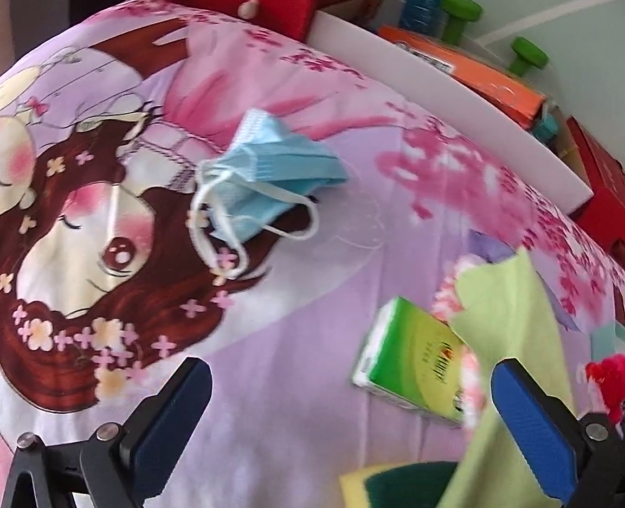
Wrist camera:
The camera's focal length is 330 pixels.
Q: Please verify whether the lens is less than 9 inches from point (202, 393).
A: Yes
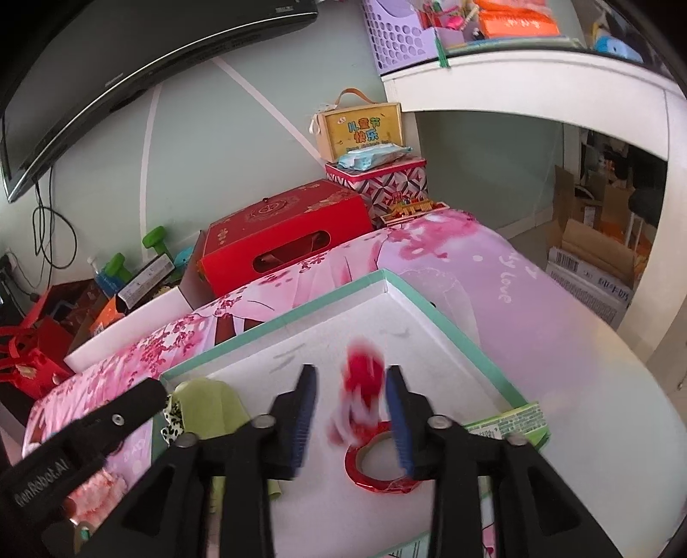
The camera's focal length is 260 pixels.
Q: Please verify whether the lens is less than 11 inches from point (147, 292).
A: No
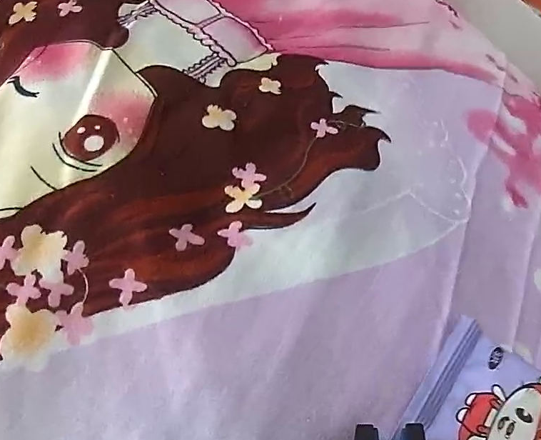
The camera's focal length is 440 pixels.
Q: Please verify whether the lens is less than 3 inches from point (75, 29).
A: No
